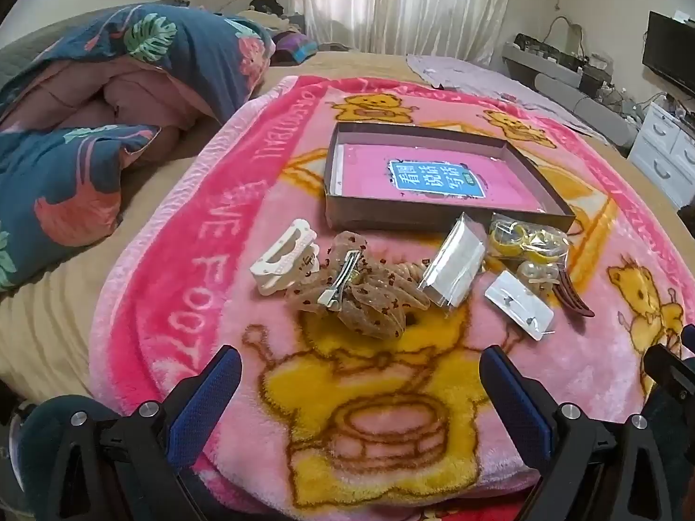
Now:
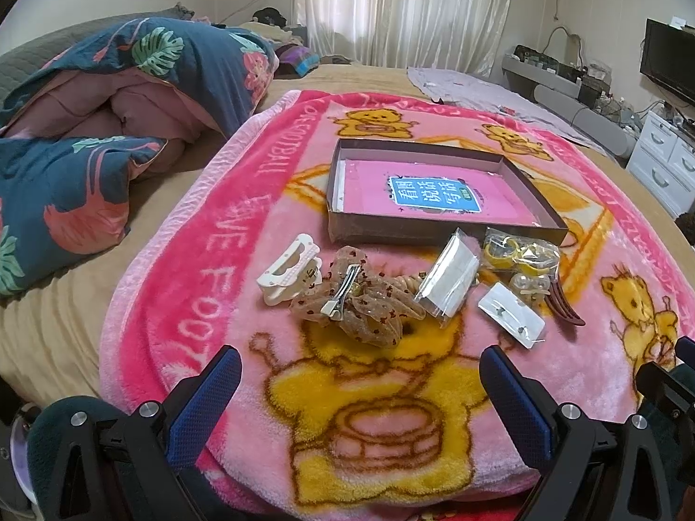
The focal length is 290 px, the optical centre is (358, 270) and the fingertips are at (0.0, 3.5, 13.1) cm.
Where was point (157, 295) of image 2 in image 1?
[147, 287]
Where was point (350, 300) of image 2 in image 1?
[350, 289]
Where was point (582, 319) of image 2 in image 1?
[591, 310]
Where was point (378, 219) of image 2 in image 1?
[379, 203]
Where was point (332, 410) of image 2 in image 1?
[331, 407]
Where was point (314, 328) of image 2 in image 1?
[311, 319]
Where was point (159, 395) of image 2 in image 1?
[150, 393]
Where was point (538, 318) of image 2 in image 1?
[547, 308]
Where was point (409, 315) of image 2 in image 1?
[412, 305]
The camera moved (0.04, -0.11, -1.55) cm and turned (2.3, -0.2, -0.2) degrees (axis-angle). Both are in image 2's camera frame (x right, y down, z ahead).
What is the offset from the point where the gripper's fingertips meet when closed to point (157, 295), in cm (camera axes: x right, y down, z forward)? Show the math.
Same point in image 1: (147, 287)
Lens distortion: too large to triangulate
Depth by eye ≈ 24.0 cm
Right of the camera ≈ -20.2 cm
Down from the camera ≈ 2.6 cm
From the fingertips = (right, down, depth) − fingertips = (-20.2, 2.6, 24.0) − (0.0, 3.5, 13.1) = (-20.2, -0.9, 10.9) cm
Is that point where the fingertips would close? no
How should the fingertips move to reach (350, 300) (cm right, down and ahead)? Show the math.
Same point in image 1: (350, 289)
Lens distortion: small
Corrected for the turn = (350, 289) rotated by (-2.3, 0.2, 0.2) degrees = (351, 301)
Parallax in x = 351 − 350 = 1 px, too small to triangulate
Depth by eye ≈ 20.9 cm
Right of the camera = (x − centre x) × depth ÷ focal length = (350 − 358) × 20.9 ÷ 290 = -0.6 cm
Down from the camera = (y − centre y) × depth ÷ focal length = (300 − 270) × 20.9 ÷ 290 = 2.2 cm
From the fingertips = (right, down, depth) − fingertips = (-0.6, 2.2, 20.9) − (0.0, 3.5, 13.1) = (-0.6, -1.3, 7.8) cm
Is that point where the fingertips would close? no
